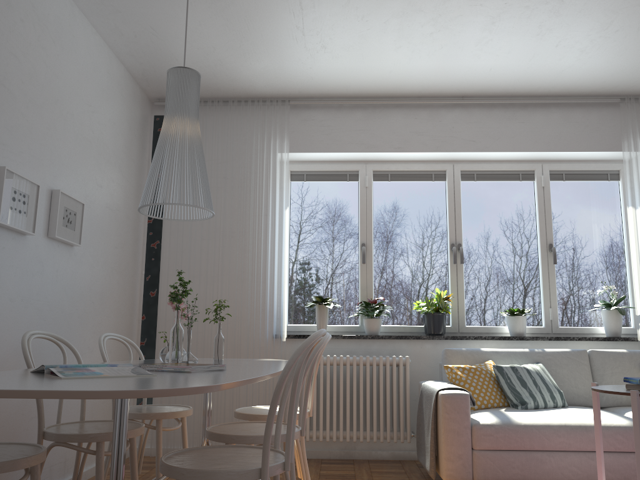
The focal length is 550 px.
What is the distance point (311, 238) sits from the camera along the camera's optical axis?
15.7 ft

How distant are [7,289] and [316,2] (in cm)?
235

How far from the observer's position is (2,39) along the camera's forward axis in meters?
2.66

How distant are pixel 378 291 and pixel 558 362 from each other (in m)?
1.49

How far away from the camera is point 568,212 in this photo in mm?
4750

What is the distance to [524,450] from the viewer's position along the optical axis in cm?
315

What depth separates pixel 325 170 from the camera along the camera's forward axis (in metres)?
4.86

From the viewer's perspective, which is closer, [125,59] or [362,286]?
[125,59]

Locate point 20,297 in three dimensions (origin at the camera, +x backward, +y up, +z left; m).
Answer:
(-2.82, -0.24, 1.52)

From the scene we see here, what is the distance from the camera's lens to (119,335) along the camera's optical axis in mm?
3182

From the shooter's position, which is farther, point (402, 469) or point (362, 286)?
point (362, 286)

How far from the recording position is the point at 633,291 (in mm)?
4583

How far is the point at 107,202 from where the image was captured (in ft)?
12.7

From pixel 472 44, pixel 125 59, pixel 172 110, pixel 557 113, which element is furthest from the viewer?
pixel 557 113

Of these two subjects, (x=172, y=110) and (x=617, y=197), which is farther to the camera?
(x=617, y=197)

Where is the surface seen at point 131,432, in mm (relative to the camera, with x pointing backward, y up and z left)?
(-2266, -749, 771)

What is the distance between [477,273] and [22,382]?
3.91 meters

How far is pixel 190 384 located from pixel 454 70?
11.6ft

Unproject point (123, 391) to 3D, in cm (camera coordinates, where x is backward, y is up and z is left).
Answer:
(-118, -30, 42)

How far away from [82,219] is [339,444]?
2477 mm

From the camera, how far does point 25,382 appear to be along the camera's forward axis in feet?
4.51

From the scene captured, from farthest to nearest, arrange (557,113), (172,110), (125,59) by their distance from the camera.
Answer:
(557,113), (125,59), (172,110)

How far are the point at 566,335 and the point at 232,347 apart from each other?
2.72 meters
